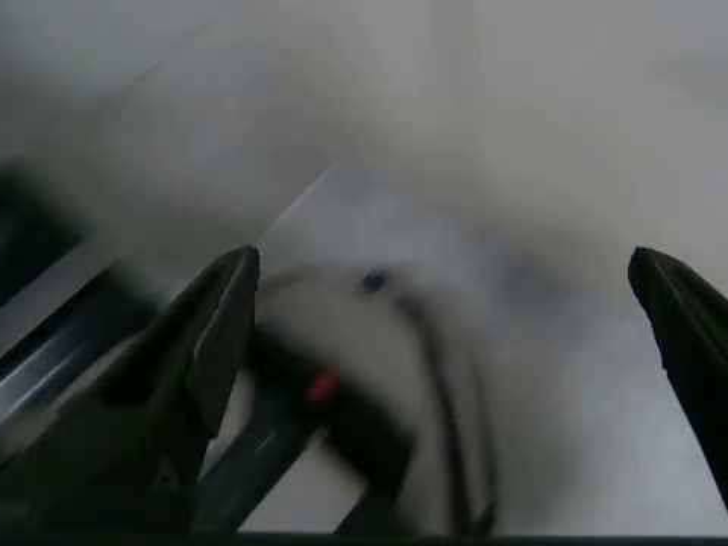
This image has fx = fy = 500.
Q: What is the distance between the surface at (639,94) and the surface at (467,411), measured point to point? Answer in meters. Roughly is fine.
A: about 0.50 m
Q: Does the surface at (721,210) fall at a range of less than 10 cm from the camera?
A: no
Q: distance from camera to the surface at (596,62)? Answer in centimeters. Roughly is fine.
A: about 32 cm
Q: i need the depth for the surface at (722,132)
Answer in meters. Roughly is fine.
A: about 0.30 m
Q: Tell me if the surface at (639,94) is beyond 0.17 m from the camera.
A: yes
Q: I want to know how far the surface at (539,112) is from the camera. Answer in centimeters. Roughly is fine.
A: about 40 cm
